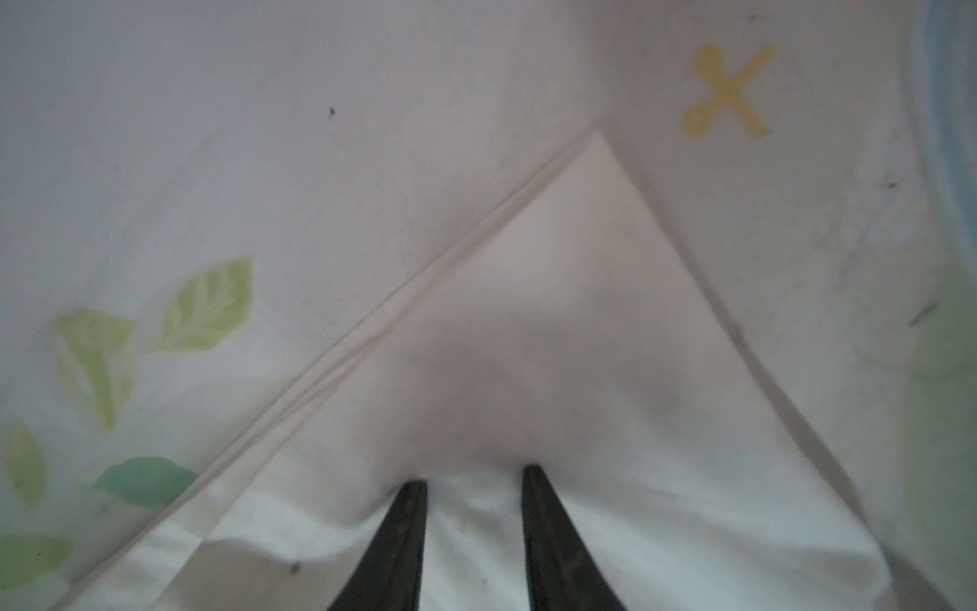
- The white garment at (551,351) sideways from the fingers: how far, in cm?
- Close to 2.1 cm right.
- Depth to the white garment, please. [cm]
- It's roughly 9.1 cm from the lens.
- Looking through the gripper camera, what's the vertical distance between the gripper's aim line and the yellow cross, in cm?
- Just 9.7 cm up.
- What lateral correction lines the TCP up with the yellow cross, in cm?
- 5.4 cm right or so.
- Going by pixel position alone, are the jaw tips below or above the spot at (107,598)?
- In the photo, the jaw tips are above the spot at (107,598).
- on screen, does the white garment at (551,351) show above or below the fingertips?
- The white garment at (551,351) appears above the fingertips in the picture.
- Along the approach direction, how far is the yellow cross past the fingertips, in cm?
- Roughly 3.0 cm ahead of the tips.
